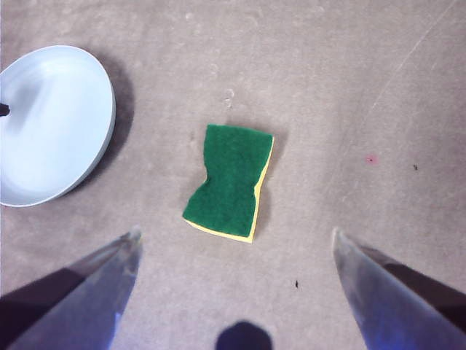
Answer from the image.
Q: In image coordinates, is the plate at (57,91) located right or left of the sponge?
A: left
Q: Compared with the plate at (57,91), is the sponge down or up in the picture?
A: down
Q: i'm wondering: would 60 millimetres forward leave the fingertips short of the sponge?
A: yep
